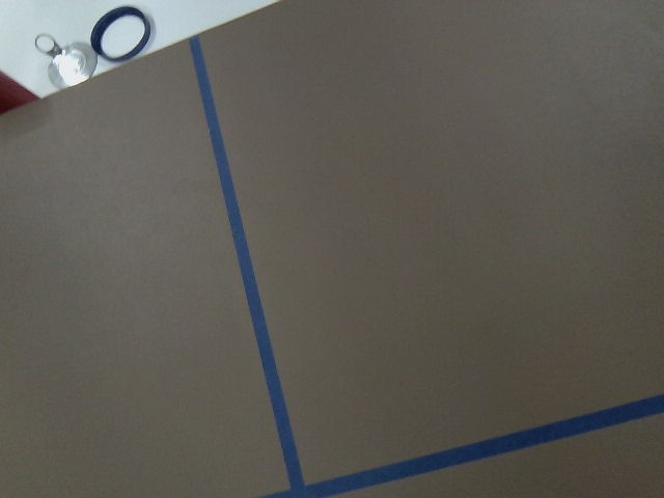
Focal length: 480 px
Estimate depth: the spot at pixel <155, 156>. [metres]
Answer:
0.419m.
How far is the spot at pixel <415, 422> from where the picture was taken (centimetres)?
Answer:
32.0cm.
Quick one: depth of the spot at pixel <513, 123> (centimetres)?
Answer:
35.7cm.
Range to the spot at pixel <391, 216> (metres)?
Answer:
0.359m.
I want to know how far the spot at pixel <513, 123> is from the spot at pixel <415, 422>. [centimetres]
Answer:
22.6cm.
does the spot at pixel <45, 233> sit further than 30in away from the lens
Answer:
No.
